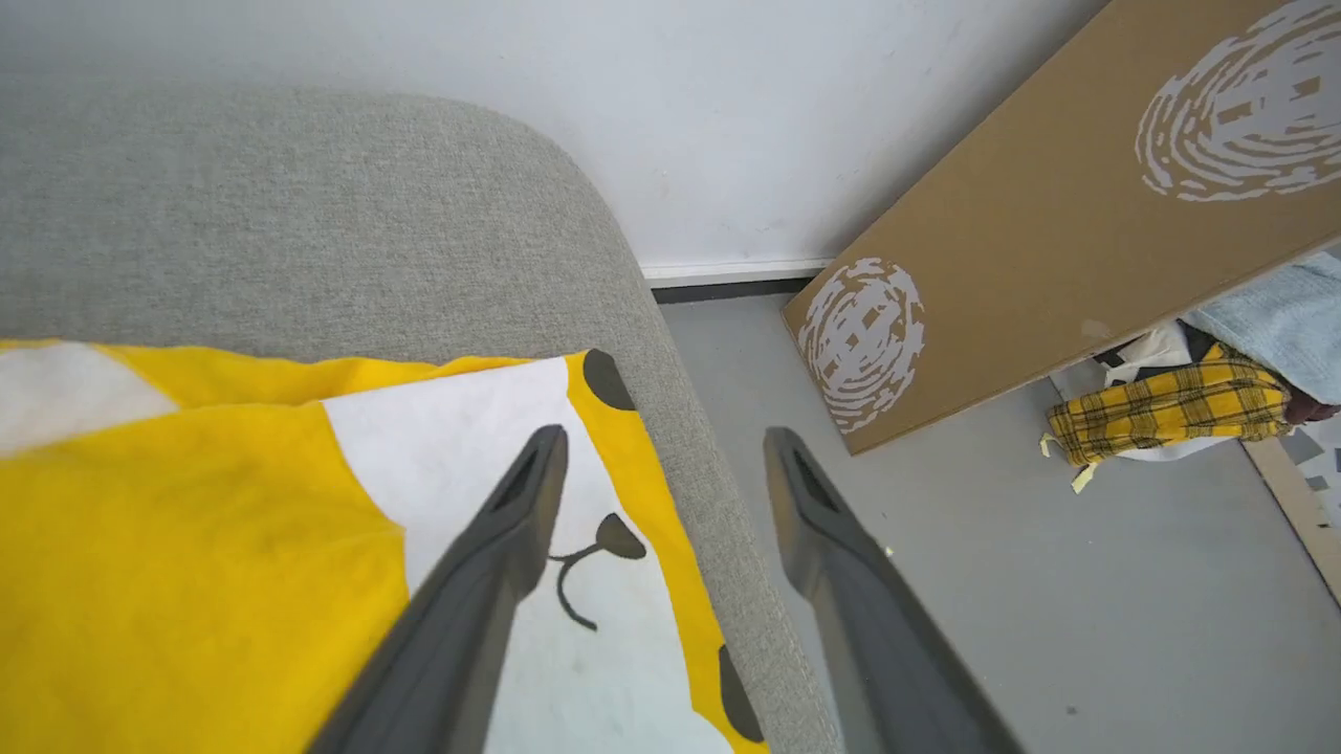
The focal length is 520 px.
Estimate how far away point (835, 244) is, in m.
0.727
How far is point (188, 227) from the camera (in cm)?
17.3
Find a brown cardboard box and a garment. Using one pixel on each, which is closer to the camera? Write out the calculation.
Brown cardboard box: at (1138, 184), depth: about 41.6 cm
Garment: at (1217, 399), depth: about 70.9 cm
Depths: 41.6 < 70.9
Closer to the camera: brown cardboard box
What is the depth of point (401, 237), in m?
0.208
